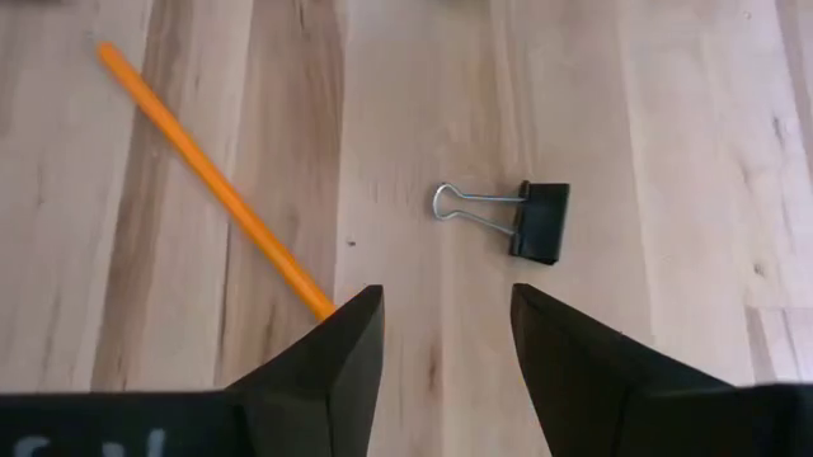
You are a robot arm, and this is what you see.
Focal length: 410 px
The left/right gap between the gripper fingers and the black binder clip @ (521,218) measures 3.4 cm right.
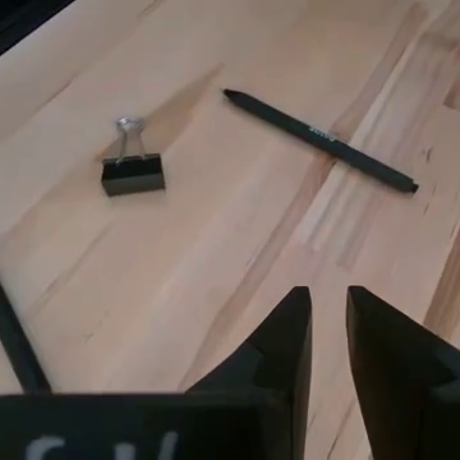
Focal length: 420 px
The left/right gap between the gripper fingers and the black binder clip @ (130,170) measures 10.2 cm left.
